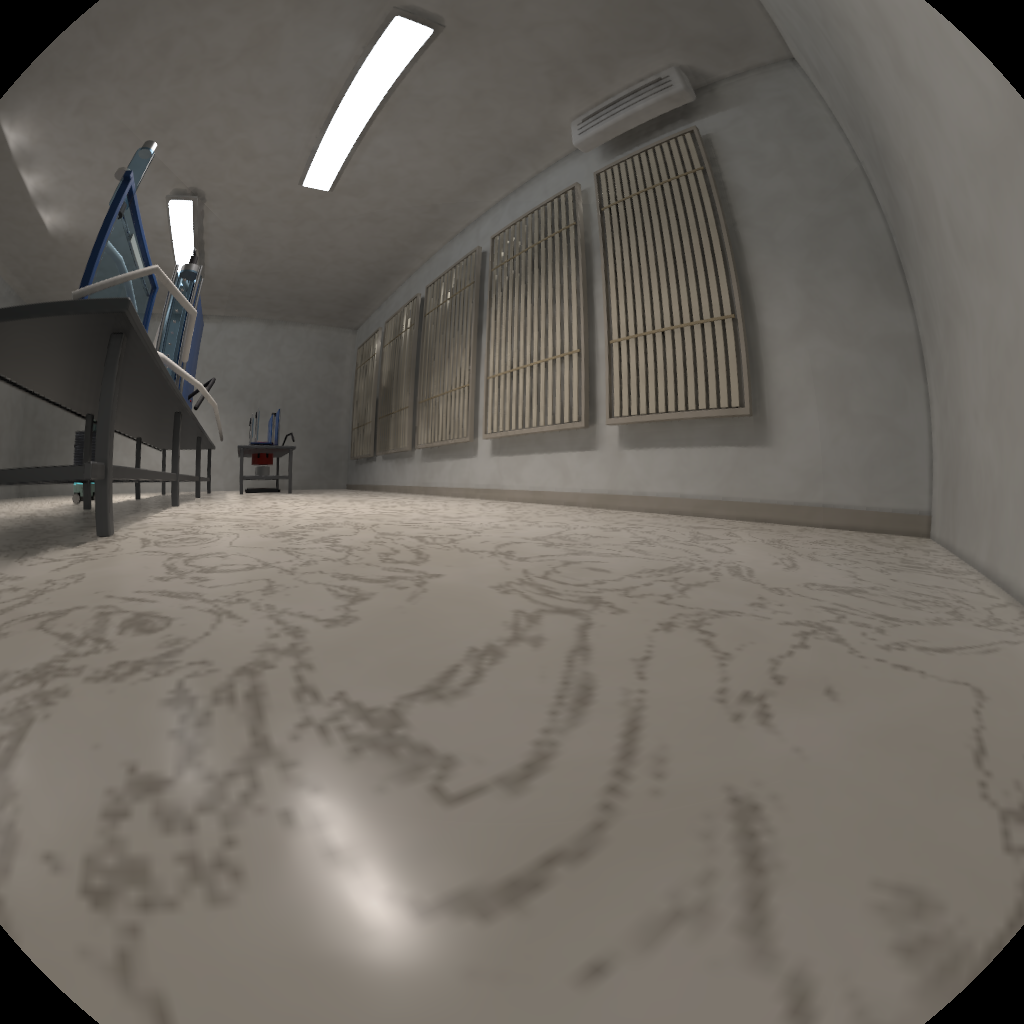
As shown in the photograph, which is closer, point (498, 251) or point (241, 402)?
point (498, 251)

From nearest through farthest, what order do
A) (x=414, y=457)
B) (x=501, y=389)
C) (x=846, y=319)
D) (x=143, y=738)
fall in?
1. (x=143, y=738)
2. (x=846, y=319)
3. (x=501, y=389)
4. (x=414, y=457)

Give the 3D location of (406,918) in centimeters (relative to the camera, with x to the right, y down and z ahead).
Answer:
(-4.9, 18.9, 11.0)

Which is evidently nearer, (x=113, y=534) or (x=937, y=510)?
(x=113, y=534)

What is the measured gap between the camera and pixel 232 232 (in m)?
4.021

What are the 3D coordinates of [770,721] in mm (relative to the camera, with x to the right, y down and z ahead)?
(227, 184, 262)

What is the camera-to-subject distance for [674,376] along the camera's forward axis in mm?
2646

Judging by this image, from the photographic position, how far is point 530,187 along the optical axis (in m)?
3.850

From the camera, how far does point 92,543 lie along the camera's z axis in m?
0.808

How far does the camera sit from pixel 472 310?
4678 millimetres

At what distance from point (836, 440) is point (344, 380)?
998.8 cm

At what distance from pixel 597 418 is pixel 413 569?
2840mm

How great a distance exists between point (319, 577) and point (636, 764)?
70.7 centimetres

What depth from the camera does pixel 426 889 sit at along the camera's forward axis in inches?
5.12

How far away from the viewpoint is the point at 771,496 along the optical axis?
7.294 ft

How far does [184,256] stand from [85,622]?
7369 mm

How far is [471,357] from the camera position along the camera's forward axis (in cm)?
463.1

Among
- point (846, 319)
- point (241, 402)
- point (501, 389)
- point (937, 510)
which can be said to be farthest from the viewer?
point (241, 402)

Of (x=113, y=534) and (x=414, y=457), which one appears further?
(x=414, y=457)

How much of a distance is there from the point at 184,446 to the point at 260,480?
3.153m

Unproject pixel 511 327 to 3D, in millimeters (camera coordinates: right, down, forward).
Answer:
(-5, -2030, 4043)

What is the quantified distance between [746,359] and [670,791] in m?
2.708

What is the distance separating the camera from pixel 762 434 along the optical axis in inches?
88.50
